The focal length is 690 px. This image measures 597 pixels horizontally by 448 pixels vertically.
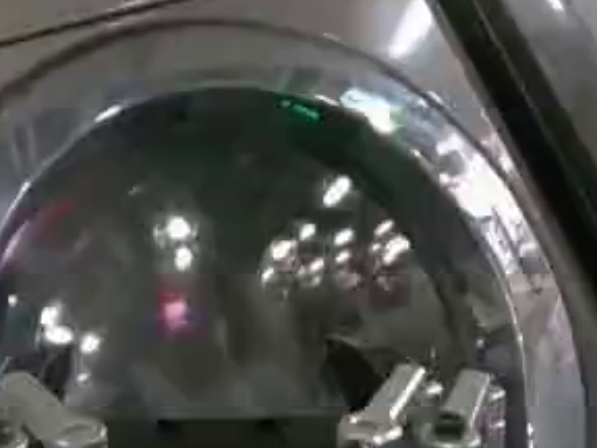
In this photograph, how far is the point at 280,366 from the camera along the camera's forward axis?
0.55 m

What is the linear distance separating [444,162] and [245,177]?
0.16 m

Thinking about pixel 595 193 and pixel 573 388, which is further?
pixel 595 193

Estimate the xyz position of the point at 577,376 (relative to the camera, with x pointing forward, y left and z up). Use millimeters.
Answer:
(580, -209, -116)

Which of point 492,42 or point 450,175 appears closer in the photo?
point 450,175

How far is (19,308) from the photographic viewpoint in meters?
0.48

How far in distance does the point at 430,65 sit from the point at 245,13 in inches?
7.34

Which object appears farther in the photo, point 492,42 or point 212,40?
point 492,42

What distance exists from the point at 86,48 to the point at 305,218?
0.23 metres

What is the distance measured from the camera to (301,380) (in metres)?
0.55

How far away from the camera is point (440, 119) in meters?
0.61

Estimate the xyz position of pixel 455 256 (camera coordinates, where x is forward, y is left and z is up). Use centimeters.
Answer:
(58.5, -12.2, -2.5)

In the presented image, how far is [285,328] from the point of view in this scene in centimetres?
55.7

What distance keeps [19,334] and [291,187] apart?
24.9 centimetres

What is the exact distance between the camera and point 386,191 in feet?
1.93

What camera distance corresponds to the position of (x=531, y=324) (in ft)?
1.90

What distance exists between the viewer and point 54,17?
543mm

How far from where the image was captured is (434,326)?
589mm

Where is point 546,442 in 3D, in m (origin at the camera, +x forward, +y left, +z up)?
(0.561, -0.180, -0.163)

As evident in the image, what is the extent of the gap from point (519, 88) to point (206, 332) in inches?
20.30

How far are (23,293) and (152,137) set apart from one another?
0.511 feet
